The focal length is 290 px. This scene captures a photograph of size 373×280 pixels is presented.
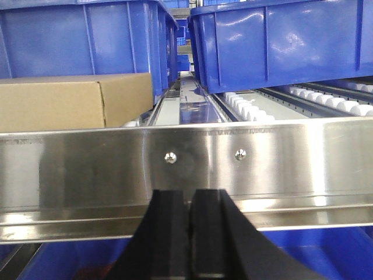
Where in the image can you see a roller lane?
[247, 107]

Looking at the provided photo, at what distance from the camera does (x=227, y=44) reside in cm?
58.2

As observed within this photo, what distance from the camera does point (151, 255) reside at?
73 millimetres

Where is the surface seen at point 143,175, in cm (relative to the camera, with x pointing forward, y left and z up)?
(22.5, 3.3, -3.6)

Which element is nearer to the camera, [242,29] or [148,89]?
[148,89]

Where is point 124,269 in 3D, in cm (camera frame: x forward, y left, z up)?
(6.9, 1.5, -3.3)

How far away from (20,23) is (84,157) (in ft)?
1.117

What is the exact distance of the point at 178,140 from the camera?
0.727 ft

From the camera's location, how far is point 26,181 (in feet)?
0.746

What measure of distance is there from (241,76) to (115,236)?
450 mm

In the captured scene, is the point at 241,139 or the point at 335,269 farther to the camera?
the point at 335,269

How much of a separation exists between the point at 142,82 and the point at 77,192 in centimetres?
22.2

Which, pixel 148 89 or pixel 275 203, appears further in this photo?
pixel 148 89

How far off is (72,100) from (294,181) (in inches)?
8.34

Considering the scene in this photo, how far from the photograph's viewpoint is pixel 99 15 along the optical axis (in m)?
0.437

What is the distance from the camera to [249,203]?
9.25 inches

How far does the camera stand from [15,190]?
229mm

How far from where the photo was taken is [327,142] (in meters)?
0.223
